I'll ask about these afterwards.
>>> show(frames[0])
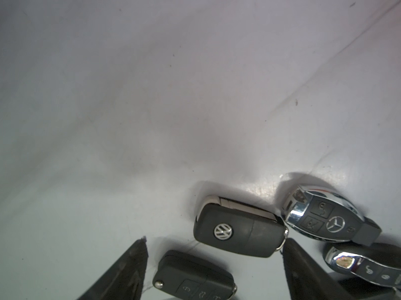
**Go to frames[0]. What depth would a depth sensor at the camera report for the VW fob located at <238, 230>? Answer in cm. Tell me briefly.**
11.6 centimeters, roughly.

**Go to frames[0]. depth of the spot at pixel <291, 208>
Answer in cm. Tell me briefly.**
Approximately 11.4 centimeters.

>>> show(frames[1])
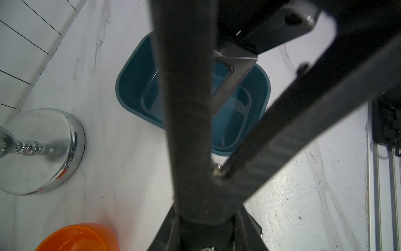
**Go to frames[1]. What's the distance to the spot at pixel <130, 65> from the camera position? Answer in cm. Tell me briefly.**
The spot at pixel <130, 65> sits about 25.6 centimeters away.

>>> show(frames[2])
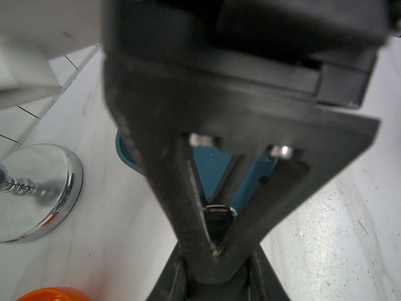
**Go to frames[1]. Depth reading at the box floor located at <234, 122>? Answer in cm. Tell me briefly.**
27.9 centimeters, roughly.

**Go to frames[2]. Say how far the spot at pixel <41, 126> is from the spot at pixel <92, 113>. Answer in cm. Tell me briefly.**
Close to 9.3 centimeters.

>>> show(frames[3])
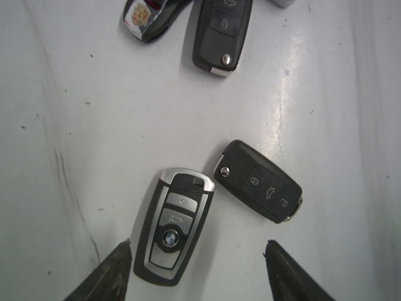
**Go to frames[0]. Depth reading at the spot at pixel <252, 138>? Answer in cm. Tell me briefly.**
It's about 10.9 centimeters away.

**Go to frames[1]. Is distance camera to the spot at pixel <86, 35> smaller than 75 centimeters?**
yep

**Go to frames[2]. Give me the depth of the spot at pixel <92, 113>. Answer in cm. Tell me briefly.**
It's roughly 34.6 centimeters from the lens.

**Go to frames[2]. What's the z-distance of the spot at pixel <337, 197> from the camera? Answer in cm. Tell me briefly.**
Somewhere near 24.1 centimeters.

